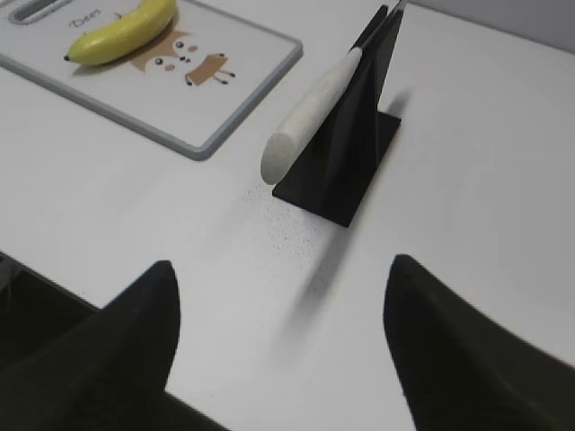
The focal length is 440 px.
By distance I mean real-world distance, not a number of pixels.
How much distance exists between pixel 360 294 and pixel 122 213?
218 millimetres

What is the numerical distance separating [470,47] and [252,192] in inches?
14.33

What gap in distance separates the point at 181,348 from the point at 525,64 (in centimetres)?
52.0

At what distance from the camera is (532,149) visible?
46.6 centimetres

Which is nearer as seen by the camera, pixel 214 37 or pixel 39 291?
pixel 39 291

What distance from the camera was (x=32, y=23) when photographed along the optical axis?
21.49 inches

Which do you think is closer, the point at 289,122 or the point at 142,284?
the point at 142,284

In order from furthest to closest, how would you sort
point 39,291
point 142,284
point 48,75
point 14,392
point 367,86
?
point 48,75, point 39,291, point 367,86, point 142,284, point 14,392

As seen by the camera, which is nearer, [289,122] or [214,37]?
[289,122]

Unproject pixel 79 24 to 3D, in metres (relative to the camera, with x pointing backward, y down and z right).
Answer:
(-0.548, -0.215, -0.258)

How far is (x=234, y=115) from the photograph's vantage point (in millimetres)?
463

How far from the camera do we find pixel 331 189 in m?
0.408

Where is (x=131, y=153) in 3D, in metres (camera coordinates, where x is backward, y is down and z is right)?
(-0.434, -0.045, -0.155)

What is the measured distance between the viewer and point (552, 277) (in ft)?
1.234

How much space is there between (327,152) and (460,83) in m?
0.274

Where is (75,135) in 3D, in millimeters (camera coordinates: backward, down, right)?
(-444, -64, -213)

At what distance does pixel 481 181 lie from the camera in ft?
1.430

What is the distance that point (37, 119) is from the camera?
0.454m

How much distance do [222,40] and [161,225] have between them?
0.268 metres

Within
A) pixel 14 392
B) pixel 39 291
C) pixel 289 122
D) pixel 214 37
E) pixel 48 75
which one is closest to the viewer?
pixel 14 392

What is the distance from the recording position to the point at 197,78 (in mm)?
498

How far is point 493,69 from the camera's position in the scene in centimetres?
54.6

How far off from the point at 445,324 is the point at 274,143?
0.186 meters
